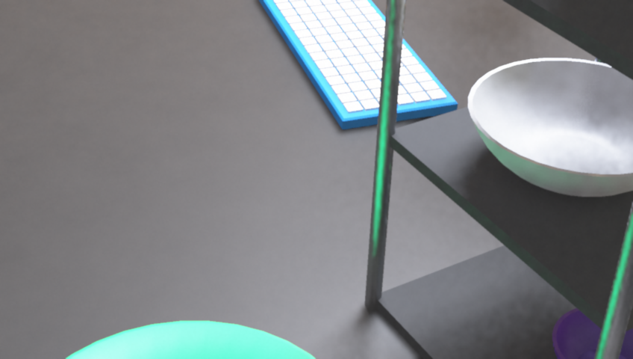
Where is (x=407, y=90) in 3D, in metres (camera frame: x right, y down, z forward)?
(0.098, -0.096, 1.140)

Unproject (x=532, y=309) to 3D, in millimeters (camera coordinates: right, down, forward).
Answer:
(177, 106, 868)

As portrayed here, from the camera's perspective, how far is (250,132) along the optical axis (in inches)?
43.05

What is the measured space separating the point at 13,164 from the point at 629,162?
0.589 meters

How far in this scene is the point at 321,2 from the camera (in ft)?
4.323

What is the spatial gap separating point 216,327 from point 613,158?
0.324 meters

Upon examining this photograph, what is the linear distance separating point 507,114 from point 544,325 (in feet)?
0.609

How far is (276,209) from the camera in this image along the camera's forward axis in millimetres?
986

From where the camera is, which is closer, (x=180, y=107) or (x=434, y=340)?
(x=434, y=340)

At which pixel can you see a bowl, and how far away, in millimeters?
(559, 124), 788 millimeters

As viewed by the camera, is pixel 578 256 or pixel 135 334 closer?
pixel 578 256

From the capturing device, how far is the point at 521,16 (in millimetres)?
1333

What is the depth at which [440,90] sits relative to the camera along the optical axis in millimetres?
1141

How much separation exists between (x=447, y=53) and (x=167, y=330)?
1.870 ft

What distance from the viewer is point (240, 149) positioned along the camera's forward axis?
1.068 m

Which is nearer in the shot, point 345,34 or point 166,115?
point 166,115

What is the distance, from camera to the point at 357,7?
1306mm

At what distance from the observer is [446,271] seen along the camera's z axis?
90.5 cm
